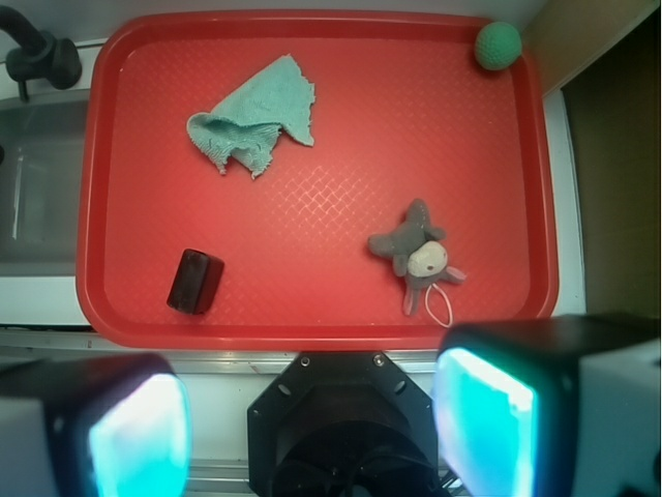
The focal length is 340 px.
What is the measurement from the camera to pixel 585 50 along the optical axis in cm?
25.8

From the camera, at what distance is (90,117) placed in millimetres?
310

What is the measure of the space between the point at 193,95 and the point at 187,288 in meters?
0.194

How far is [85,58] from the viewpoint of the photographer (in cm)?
32.4

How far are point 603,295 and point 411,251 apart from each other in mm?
202

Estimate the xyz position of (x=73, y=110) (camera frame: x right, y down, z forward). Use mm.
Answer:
(-242, -144, 324)

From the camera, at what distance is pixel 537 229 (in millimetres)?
314

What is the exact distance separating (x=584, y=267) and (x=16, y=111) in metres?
0.602

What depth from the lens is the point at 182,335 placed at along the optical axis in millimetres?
285

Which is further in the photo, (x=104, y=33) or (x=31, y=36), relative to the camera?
(x=104, y=33)

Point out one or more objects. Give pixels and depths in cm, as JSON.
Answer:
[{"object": "tray", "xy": [341, 154], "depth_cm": 32.8}, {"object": "crumpled teal cloth", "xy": [252, 120], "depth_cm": 32.2}, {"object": "green ball", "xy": [498, 47], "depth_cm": 30.8}, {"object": "grey plush toy", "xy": [420, 249], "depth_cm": 28.2}, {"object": "box", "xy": [196, 281], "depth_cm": 27.0}]

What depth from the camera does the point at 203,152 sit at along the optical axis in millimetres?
324

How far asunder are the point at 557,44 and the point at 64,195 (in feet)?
1.621

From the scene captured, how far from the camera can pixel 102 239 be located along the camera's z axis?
1.023 feet

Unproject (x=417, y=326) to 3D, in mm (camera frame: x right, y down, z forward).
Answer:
(92, 66, 305)

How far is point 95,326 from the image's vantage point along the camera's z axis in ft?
0.943

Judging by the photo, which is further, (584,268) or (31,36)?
(584,268)
